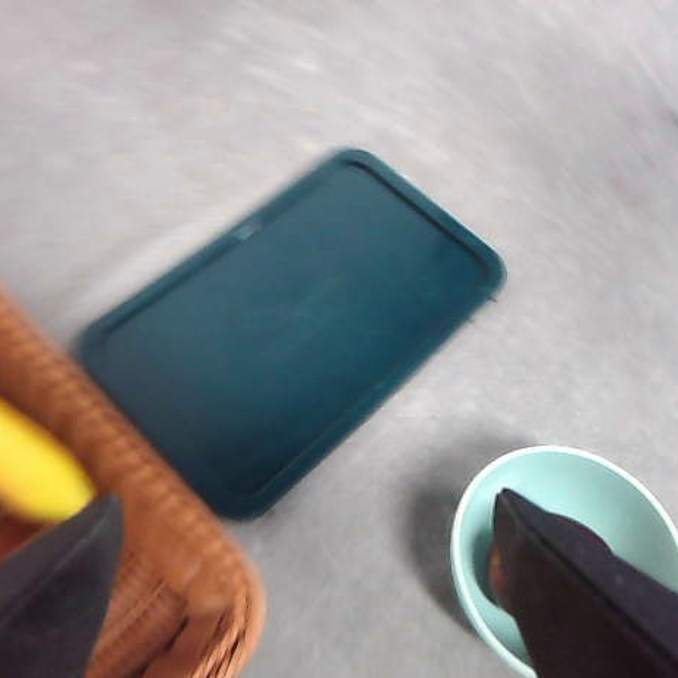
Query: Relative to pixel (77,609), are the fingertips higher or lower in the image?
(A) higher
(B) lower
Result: (A)
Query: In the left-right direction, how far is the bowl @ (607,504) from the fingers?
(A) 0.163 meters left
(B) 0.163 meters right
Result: (B)
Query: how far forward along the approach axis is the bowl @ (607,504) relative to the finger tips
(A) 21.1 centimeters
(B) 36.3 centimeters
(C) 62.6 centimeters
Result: (A)
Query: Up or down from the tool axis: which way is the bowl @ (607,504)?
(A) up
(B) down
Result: (B)
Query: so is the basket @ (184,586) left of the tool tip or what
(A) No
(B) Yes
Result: (B)
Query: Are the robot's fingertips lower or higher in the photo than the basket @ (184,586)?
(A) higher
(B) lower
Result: (A)
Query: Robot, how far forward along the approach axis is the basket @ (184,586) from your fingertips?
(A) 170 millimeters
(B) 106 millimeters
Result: (A)
